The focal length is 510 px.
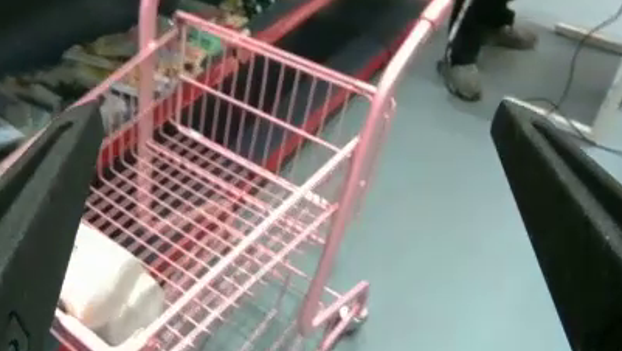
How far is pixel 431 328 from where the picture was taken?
1.29 meters

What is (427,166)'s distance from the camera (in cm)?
164.1

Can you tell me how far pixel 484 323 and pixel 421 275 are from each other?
181mm

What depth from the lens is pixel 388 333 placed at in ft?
4.19

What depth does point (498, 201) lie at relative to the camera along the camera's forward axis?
1.58 metres

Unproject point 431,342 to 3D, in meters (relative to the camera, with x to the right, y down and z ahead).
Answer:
(0.279, 0.392, 1.271)

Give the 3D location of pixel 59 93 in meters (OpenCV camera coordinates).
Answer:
(-0.501, -0.161, 0.955)

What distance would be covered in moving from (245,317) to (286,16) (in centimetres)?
75.5

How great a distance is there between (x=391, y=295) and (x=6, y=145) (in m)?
0.96

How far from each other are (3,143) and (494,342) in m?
1.15

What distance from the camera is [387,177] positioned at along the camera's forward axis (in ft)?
5.23

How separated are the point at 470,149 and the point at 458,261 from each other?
43.6cm

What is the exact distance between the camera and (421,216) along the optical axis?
151.3cm

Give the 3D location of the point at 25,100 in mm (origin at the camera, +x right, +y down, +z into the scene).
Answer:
(-562, -146, 936)

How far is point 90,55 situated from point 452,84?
1.35 meters

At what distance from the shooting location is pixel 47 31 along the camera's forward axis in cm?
102.6

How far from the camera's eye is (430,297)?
1351mm

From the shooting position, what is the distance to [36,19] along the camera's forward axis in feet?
3.26
